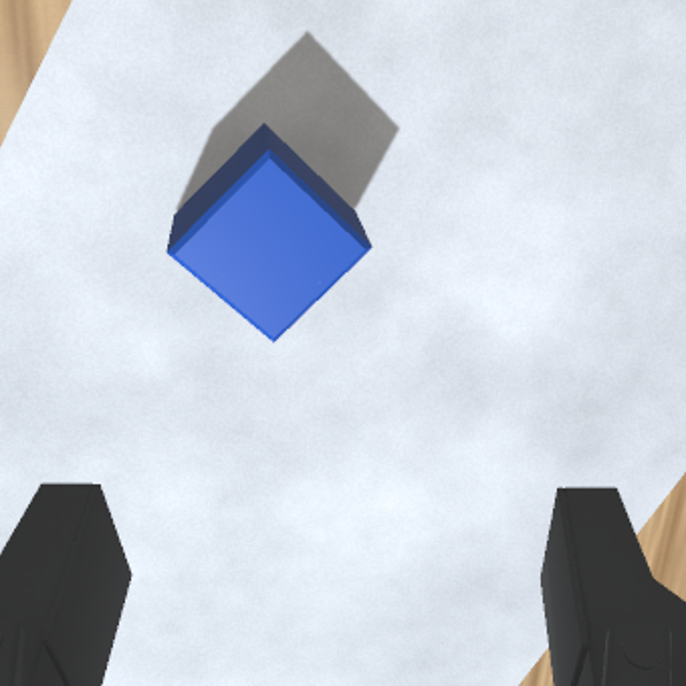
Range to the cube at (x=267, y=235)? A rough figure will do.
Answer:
About 21cm.
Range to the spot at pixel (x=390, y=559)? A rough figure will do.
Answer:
About 30cm.
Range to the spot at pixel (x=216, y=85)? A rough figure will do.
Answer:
About 23cm.
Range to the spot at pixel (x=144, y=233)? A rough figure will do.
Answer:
About 24cm.
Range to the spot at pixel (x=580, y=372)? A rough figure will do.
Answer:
About 27cm.
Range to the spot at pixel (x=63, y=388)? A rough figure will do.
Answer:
About 26cm.
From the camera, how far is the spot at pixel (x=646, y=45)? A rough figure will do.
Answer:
About 23cm.
